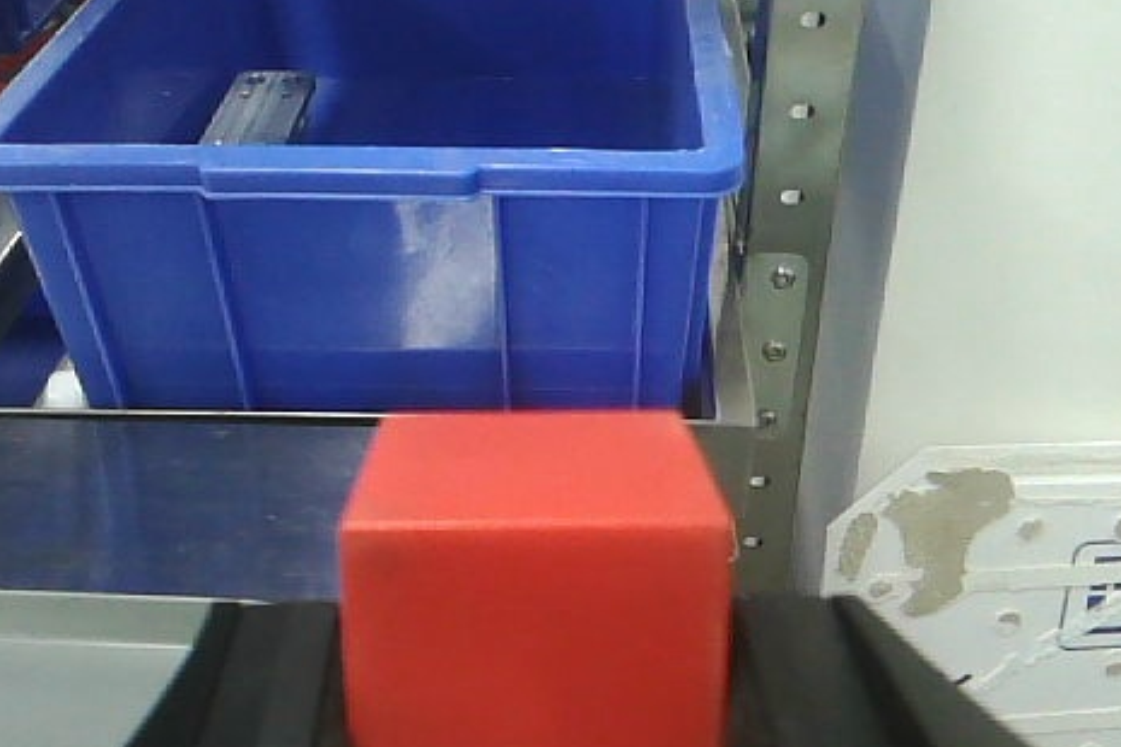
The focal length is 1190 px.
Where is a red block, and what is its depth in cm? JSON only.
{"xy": [536, 560], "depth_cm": 9.5}
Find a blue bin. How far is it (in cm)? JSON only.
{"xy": [480, 227], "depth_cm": 54.3}
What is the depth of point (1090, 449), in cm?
83.2
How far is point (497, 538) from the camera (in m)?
0.094
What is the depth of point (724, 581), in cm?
9.8
